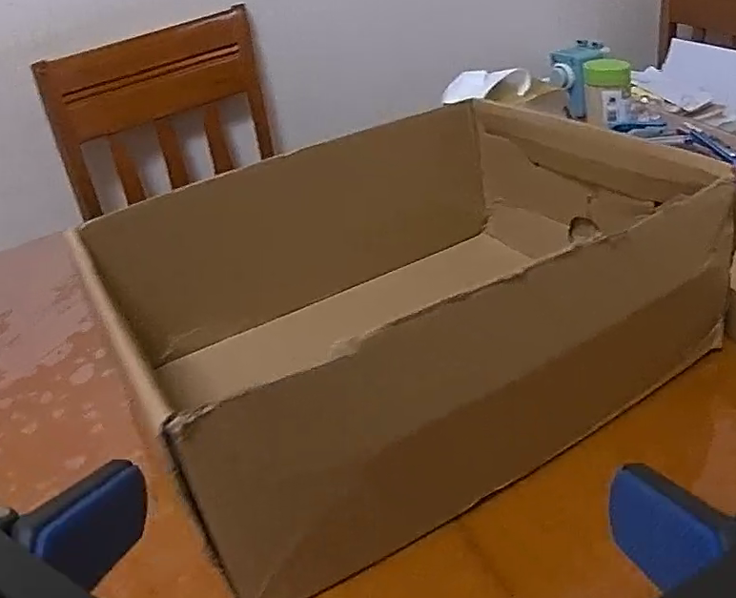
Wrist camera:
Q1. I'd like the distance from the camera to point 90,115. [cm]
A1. 109.9

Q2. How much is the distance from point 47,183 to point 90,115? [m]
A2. 0.160

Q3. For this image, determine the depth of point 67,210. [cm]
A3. 120.3

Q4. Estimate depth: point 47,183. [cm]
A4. 116.8

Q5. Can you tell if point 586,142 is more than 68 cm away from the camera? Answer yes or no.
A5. no

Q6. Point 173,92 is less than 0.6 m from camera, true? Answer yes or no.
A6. no

